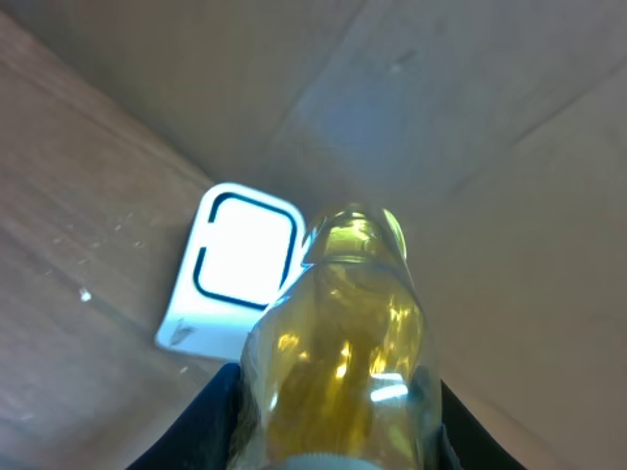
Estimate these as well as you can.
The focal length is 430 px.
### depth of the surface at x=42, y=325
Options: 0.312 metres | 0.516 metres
0.312 metres

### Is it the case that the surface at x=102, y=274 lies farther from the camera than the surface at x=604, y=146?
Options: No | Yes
Yes

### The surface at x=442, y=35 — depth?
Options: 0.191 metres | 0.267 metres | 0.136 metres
0.267 metres

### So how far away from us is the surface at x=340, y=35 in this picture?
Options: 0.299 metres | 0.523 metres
0.299 metres

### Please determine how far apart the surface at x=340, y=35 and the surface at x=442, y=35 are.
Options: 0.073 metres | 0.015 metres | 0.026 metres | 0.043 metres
0.073 metres

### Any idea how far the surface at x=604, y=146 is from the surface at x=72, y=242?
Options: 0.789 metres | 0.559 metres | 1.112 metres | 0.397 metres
0.397 metres

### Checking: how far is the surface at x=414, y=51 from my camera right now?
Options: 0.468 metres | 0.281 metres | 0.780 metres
0.281 metres

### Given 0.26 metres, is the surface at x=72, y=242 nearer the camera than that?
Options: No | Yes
No

